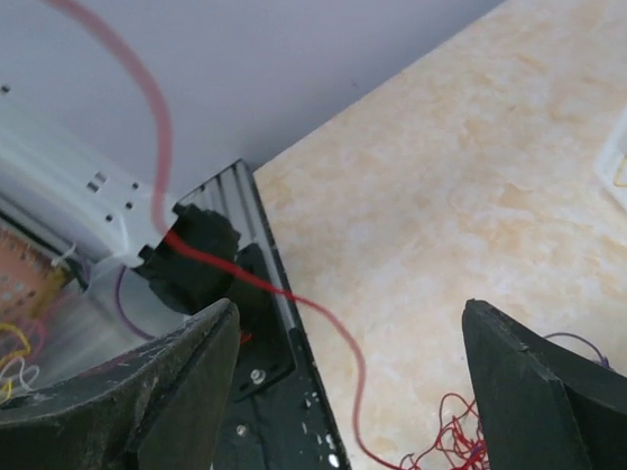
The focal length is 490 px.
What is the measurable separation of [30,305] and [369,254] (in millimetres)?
565

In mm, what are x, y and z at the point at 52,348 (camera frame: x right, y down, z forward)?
(-358, 157, 705)

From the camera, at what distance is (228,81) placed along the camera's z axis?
0.70m

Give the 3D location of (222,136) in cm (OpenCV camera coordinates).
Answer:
(-13.4, -14.8, 75.0)

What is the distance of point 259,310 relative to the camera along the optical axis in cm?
51.5

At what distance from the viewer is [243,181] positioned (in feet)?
2.40

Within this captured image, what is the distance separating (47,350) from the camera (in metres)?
0.71

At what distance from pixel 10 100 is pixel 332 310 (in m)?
0.32

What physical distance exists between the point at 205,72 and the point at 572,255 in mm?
532

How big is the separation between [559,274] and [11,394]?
0.68 metres

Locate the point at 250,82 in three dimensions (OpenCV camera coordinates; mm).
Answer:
(-87, -218, 710)

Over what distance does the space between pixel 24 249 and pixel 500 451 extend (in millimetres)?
809

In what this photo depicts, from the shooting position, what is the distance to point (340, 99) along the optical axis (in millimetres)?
753

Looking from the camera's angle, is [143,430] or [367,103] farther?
[367,103]

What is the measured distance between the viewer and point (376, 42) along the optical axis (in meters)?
0.71

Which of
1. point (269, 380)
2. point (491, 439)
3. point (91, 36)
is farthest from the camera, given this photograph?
point (91, 36)

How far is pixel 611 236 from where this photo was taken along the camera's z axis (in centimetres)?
37.1

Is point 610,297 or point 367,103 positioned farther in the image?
point 367,103

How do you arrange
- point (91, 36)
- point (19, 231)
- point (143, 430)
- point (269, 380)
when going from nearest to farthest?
point (143, 430) < point (269, 380) < point (91, 36) < point (19, 231)

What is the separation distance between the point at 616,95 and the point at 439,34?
1.096ft

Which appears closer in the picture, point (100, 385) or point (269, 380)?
point (100, 385)

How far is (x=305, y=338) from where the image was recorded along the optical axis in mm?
488

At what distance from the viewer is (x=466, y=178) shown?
0.50m
